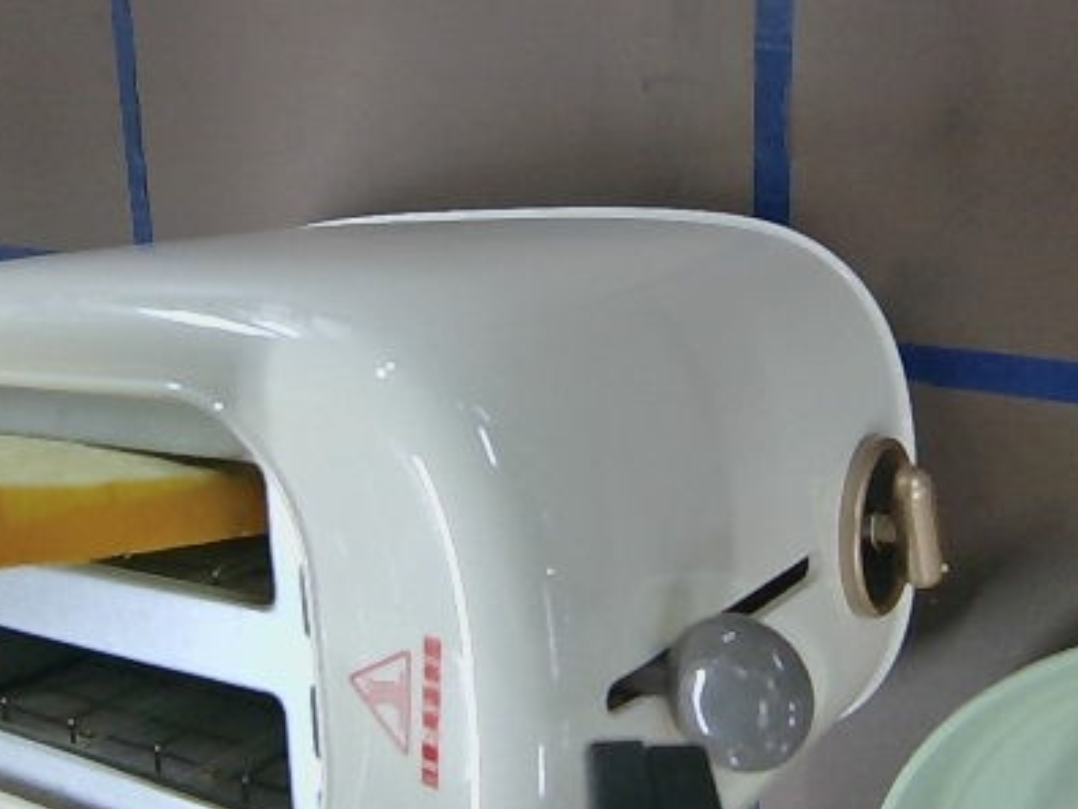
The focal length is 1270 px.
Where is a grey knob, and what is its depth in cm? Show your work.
Position in the image: (741, 693)
Endpoints: (682, 635), (796, 748)
Apparent size = sqrt((796 - 682)**2 + (748 - 635)**2) = 161 px
Physical size ~ 2.3 cm
Distance from the camera = focal length * physical size / apparent size = 1270 * 2.3 / 161 = 18.1 cm
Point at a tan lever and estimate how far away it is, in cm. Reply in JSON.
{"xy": [902, 527], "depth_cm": 27.0}
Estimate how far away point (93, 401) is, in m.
0.238
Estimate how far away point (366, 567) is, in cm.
19.7
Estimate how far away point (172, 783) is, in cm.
25.2
